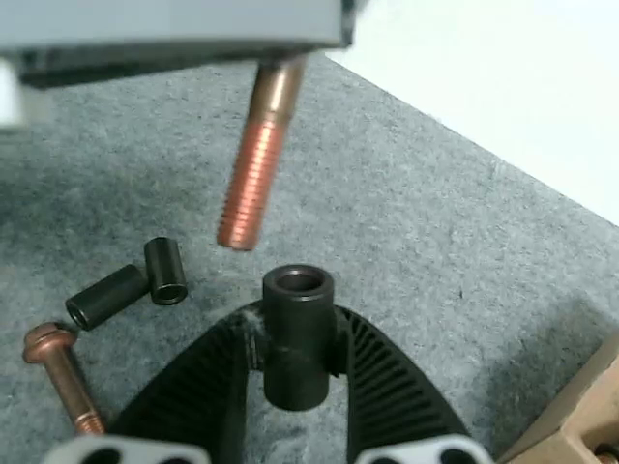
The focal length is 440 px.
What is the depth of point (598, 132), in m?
0.39
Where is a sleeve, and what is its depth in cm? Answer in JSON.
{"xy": [298, 340], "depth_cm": 11.1}
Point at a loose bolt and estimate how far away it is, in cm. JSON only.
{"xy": [61, 378], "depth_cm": 17.9}
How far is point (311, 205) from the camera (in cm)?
31.1
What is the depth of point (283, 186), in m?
0.32
